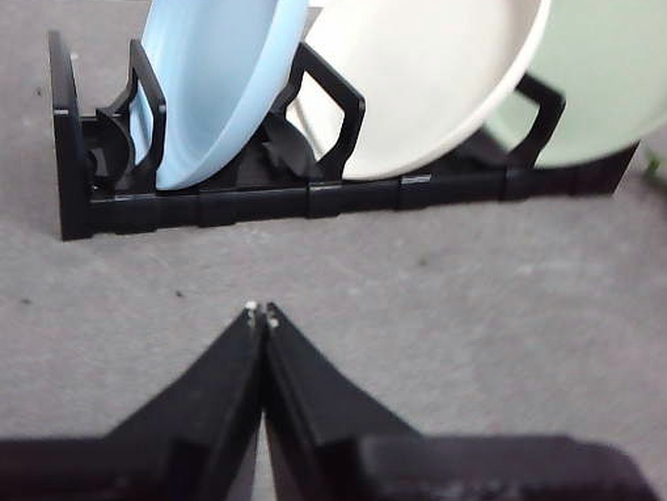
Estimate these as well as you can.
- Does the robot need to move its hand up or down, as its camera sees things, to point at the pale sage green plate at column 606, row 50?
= up
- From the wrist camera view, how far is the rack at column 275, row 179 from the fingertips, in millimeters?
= 262
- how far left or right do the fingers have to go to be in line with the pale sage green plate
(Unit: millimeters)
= right by 260
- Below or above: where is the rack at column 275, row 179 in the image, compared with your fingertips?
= above
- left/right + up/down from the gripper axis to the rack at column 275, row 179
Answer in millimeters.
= right by 10, down by 50
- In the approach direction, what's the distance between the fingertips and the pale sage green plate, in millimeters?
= 349
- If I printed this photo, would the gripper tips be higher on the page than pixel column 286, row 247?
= no
